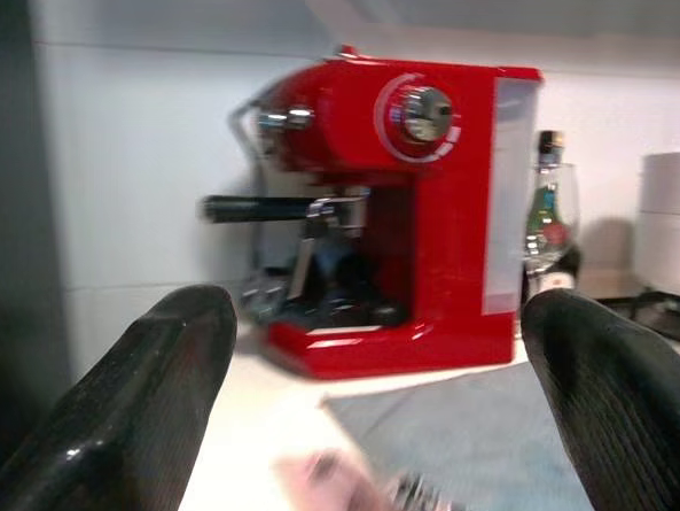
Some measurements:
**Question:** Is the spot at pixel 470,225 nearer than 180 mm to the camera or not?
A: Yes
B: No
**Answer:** B

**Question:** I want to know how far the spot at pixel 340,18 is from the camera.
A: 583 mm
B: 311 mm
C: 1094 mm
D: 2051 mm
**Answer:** A

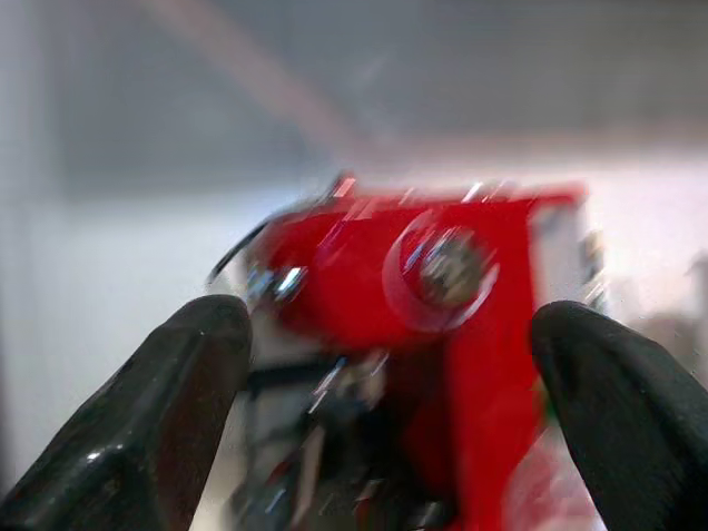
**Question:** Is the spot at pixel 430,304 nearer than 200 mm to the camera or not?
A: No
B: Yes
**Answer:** A

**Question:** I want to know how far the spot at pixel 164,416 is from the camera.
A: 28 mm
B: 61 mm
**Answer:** B

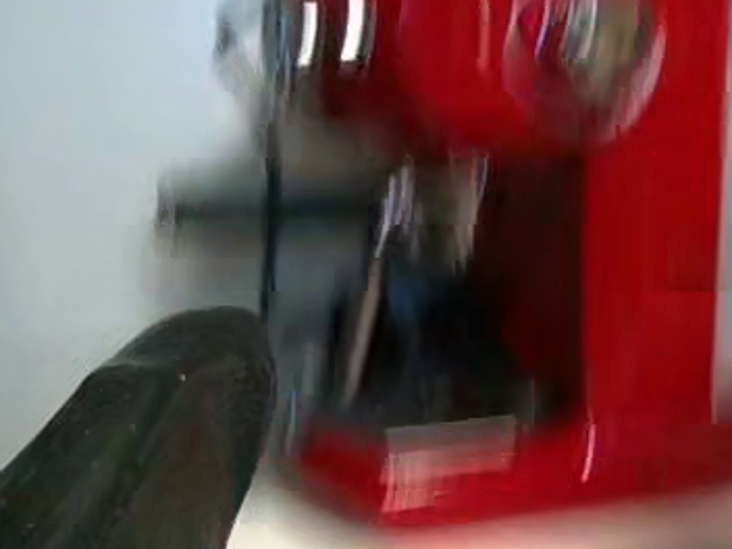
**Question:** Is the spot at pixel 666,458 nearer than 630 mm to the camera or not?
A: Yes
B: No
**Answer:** A

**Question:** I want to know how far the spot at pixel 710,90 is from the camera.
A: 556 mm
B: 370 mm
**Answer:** B

